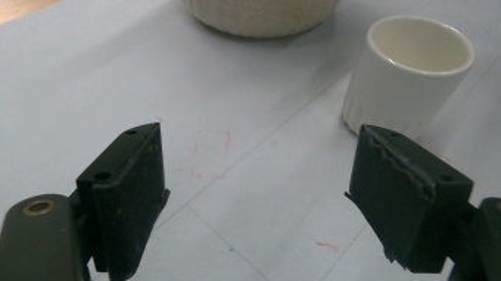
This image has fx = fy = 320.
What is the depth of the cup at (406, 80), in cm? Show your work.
Real size: about 5.8 cm
Edges: (357, 63), (450, 96)
Apparent size = sqrt((450 - 357)^2 + (96 - 63)^2) = 99 px
Distance = focal length * real size / apparent size = 320 * 5.8 / 99 = 18.7 cm
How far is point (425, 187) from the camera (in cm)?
7.9
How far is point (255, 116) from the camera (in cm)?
24.9
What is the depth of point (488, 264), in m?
0.063
